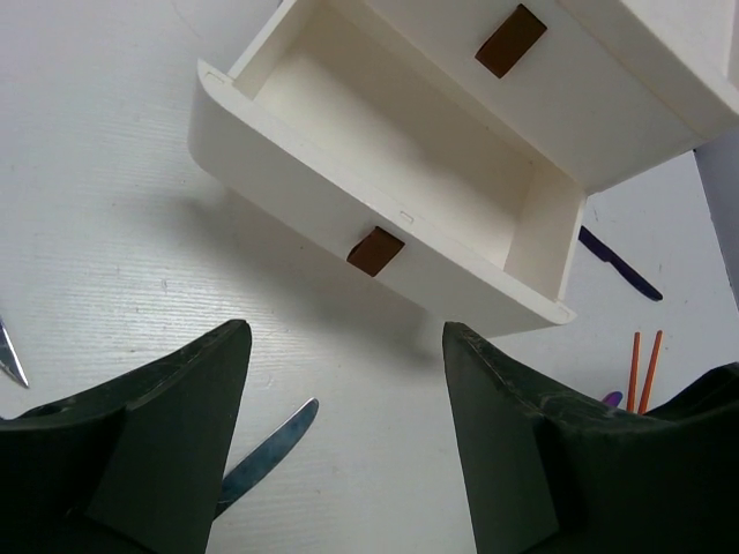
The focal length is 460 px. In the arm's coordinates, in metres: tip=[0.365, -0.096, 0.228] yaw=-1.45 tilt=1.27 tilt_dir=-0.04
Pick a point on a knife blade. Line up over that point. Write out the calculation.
Knife blade: pixel (270, 453)
Spot straight below the gripper: (223, 392)
Gap right in the picture: about 0.038 m
Gap up in the picture: about -0.042 m
Picture right, in the arm's axes = (cos(yaw), sin(yaw)) = (cos(-1.45), sin(-1.45)) = (0.121, -0.993)
Picture up, in the arm's axes = (-sin(yaw), cos(yaw)) = (0.993, 0.121)
Move = gap right * picture right + gap up * picture up = 0.038 * (0.121, -0.993) + (-0.042) * (0.993, 0.121) = (-0.037, -0.043) m
Goal = tip + move = (0.365, -0.096) + (-0.037, -0.043) = (0.328, -0.139) m
Length of the move = sqrt((-0.037)^2 + (-0.043)^2) = 0.057 m
Already lined up (within 0.02 m)? 0.057 >= 0.02, so no
